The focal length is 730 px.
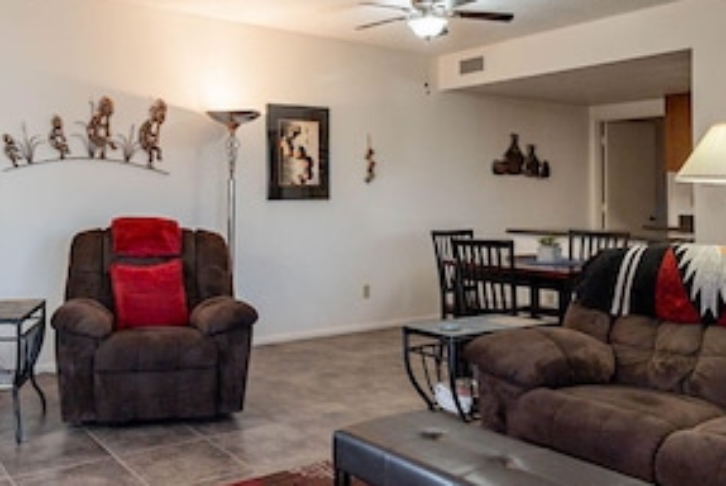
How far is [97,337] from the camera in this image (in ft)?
11.5

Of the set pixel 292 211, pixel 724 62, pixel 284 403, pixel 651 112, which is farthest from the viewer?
pixel 651 112

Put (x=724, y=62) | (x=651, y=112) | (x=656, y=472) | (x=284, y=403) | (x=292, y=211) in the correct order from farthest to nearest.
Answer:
(x=651, y=112) > (x=292, y=211) > (x=724, y=62) > (x=284, y=403) > (x=656, y=472)

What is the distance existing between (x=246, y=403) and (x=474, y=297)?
205cm

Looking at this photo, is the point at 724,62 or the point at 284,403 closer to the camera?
the point at 284,403

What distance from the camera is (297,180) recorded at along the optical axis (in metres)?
5.87

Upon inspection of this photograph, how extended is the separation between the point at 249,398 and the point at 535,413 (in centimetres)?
193

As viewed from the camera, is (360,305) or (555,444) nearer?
(555,444)

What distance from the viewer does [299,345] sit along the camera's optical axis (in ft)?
19.0

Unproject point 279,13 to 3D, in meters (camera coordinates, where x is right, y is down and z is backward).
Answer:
(-0.63, -1.69, -5.21)

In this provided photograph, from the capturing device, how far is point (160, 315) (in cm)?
399

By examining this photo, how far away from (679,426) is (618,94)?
5590 mm

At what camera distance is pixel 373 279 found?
650 cm

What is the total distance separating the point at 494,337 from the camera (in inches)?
123

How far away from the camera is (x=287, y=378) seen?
474cm

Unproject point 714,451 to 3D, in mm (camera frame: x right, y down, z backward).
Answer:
(995, 592, -2325)

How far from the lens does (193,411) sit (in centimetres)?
370

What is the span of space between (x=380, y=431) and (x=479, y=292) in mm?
3248

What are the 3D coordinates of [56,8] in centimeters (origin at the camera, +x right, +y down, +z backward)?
(-203, -155, -450)

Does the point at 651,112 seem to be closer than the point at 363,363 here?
No

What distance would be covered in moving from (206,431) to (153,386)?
347 mm

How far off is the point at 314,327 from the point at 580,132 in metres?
4.02

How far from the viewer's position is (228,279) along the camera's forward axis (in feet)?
14.1
